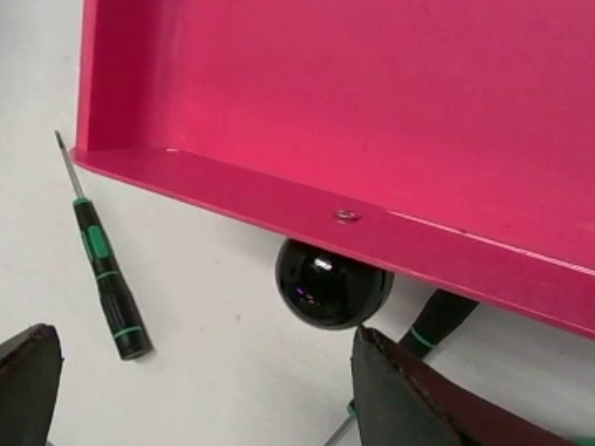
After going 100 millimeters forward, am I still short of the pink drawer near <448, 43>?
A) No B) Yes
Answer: A)
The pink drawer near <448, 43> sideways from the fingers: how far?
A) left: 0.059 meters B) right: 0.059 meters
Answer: B)
